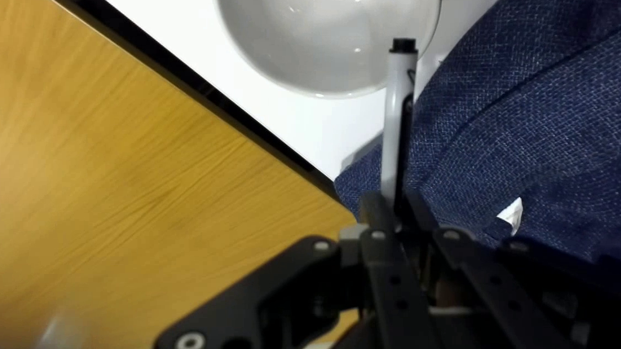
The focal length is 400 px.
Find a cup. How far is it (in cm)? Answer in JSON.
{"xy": [324, 34], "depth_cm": 28.3}
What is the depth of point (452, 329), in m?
0.090
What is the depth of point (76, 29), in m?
0.360
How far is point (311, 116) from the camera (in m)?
0.404
